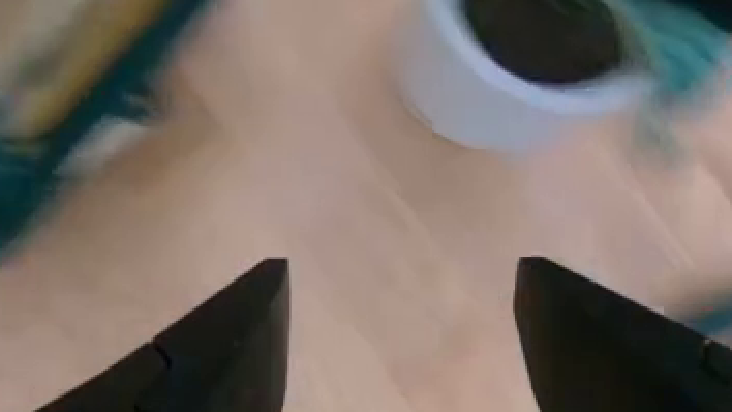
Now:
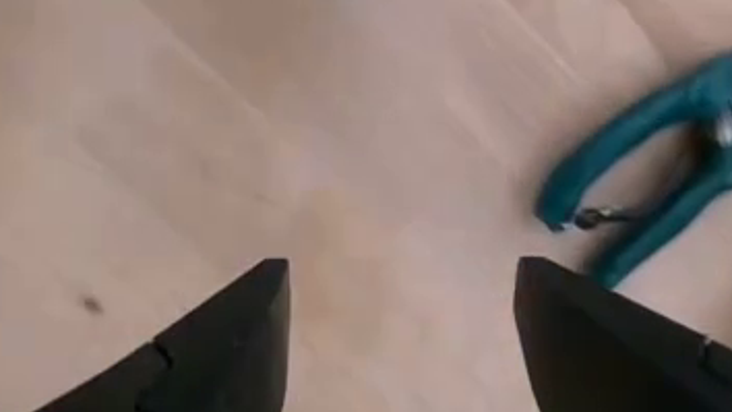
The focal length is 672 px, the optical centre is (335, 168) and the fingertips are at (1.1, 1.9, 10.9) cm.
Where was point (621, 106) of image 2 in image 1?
[720, 291]
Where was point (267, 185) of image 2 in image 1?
[432, 304]
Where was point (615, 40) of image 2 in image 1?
[725, 236]
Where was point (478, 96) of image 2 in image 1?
[606, 262]
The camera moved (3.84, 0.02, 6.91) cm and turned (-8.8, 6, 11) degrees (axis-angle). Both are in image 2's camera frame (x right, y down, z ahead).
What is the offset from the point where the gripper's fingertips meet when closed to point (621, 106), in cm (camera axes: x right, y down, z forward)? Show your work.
Same point in image 1: (720, 291)
Lens distortion: small, but the parallax is too slight for a reliable depth
Depth by eye ~ 25.1 cm
Right of the camera = (x - centre x) * depth / focal length = (621 - 335) * 25.1 / 672 = 10.7 cm
Down from the camera = (y - centre y) * depth / focal length = (106 - 168) * 25.1 / 672 = -2.3 cm
From the fingertips = (right, down, depth) - fingertips = (10.7, -2.3, 25.1) - (1.1, 1.9, 10.9) = (9.6, -4.2, 14.2) cm
Would closing now pinch that exact spot? no
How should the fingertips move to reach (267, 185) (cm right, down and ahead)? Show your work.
Same point in image 1: (432, 304)
Lens distortion: small
Corrected for the turn = (432, 304) rotated by (8.8, -6, -11) degrees = (374, 185)
Disparity in x = 374 - 267 = 107 px
Pixels from centre = 374 - 335 = 39 px
Depth = (focal length * move right - pixels from centre * move ahead) / disparity = (672 * 3.84 - 39 * 6.91) / 107 = (2580.48 - 269.49) / 107 = 2310.99 / 107 = 21.6 cm
Right of the camera = (x - centre x) * depth / focal length = (267 - 335) * 21.6 / 672 = -2.2 cm
Down from the camera = (y - centre y) * depth / focal length = (185 - 168) * 21.6 / 672 = 0.5 cm
From the fingertips = (right, down, depth) - fingertips = (-2.2, 0.5, 21.6) - (1.1, 1.9, 10.9) = (-3.3, -1.4, 10.7) cm
Would closing now pinch that exact spot? no
